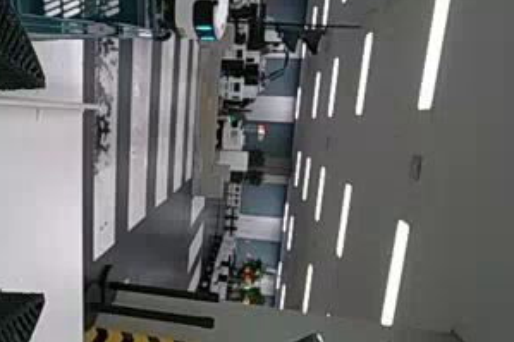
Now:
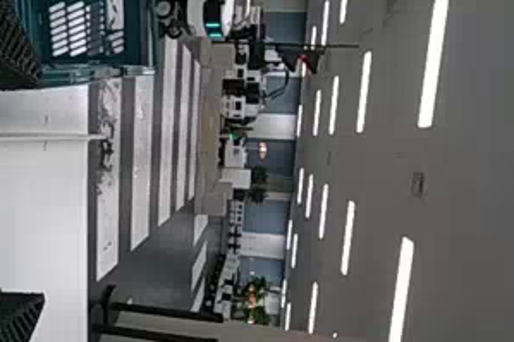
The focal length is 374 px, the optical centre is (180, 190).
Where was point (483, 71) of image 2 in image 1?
[487, 52]
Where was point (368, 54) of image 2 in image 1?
[370, 34]
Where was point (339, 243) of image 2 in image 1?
[335, 226]
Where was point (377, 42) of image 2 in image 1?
[379, 22]
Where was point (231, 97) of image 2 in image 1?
[229, 78]
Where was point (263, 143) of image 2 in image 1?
[262, 125]
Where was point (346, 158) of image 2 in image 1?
[344, 141]
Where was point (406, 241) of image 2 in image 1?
[402, 224]
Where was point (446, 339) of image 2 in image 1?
[437, 319]
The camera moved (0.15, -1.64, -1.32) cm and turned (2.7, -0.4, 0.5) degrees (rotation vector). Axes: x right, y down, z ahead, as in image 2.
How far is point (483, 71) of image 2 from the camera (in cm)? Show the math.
Same point in image 1: (487, 52)
Lens distortion: small
Corrected for the turn = (487, 52) rotated by (-2.7, 0.4, -0.5) degrees = (485, 68)
Parallax in y = 68 - 71 = -3 px, too small to triangulate
Depth by eye ~ 282.8 cm
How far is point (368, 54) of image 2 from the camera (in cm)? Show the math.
Same point in image 1: (370, 34)
Lens distortion: small
Corrected for the turn = (370, 34) rotated by (-2.7, 0.4, -0.5) degrees = (368, 52)
Parallax in y = 52 - 54 = -2 px, too small to triangulate
Depth by eye ~ 583.0 cm
